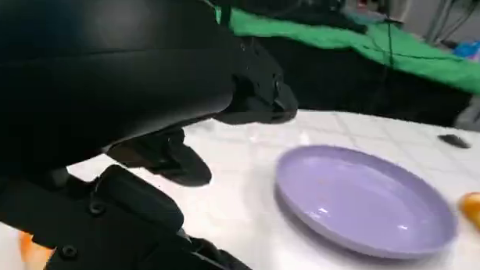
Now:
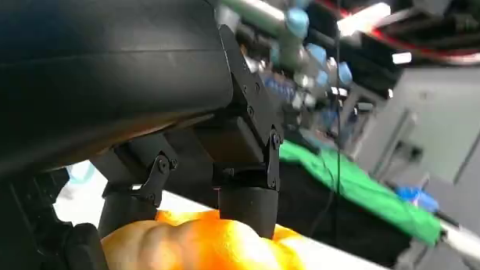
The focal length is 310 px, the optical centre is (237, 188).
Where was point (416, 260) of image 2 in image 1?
[476, 116]
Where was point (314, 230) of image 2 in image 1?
[373, 108]
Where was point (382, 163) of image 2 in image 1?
[437, 22]
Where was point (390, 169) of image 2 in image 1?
[447, 23]
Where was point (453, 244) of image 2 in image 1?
out of view
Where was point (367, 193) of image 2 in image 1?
[422, 61]
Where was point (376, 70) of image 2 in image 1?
out of view
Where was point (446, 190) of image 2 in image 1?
out of view
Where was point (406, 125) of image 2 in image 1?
out of view
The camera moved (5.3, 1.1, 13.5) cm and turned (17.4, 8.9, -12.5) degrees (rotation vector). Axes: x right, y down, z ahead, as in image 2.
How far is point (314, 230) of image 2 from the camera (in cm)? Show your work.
Match in image 1: (373, 108)
Lens distortion: small
Corrected for the turn = (373, 108) rotated by (-17.4, -8.9, 12.5) degrees = (320, 229)
Parallax in x = 320 - 314 = 6 px, too small to triangulate
Estimated depth ≈ 78.0 cm
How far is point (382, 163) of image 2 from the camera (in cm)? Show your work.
Match in image 1: (437, 22)
Lens distortion: small
Corrected for the turn = (437, 22) rotated by (-17.4, -8.9, 12.5) degrees = (378, 170)
Parallax in y = 170 - 163 = 7 px, too small to triangulate
Estimated depth ≈ 135.5 cm
